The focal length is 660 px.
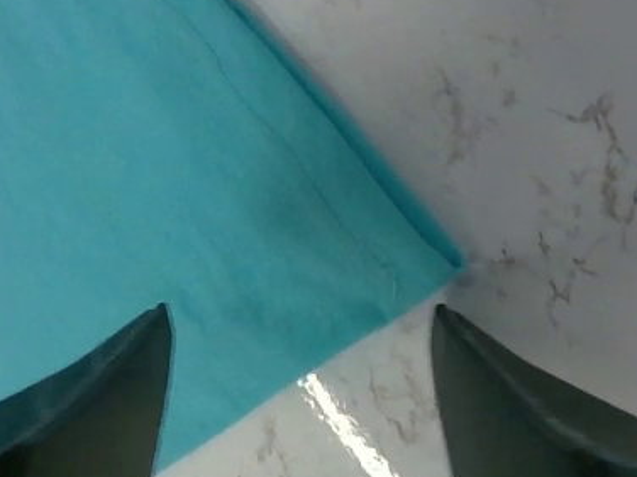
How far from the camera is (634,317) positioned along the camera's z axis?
132mm

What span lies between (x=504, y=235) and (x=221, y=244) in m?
0.077

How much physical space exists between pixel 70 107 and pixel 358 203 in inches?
3.88

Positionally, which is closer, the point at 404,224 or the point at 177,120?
the point at 404,224

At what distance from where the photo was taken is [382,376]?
16.7 centimetres

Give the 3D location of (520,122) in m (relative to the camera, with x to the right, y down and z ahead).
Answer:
(0.040, -0.023, 0.133)

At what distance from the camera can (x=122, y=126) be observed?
0.189m

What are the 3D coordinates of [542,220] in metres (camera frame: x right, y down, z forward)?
(0.046, -0.004, 0.136)

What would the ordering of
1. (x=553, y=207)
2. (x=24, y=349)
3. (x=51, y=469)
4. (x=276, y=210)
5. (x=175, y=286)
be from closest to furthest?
(x=51, y=469), (x=553, y=207), (x=276, y=210), (x=175, y=286), (x=24, y=349)

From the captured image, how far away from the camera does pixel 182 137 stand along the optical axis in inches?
7.02

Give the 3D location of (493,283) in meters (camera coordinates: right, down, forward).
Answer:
(0.038, 0.010, 0.145)

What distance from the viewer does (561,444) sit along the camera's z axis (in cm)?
7.7

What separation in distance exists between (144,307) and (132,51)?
0.252 ft

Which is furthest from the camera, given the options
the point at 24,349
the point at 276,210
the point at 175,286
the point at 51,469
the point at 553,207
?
the point at 24,349

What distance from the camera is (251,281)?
0.589 ft

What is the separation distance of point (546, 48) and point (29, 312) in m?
0.196

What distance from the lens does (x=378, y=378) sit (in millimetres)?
168

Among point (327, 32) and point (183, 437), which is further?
point (183, 437)

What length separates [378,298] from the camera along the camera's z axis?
161 mm

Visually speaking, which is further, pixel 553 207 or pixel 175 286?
pixel 175 286

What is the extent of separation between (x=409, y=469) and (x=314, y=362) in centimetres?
3.6

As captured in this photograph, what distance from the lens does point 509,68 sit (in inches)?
5.16

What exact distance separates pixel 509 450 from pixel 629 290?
54mm
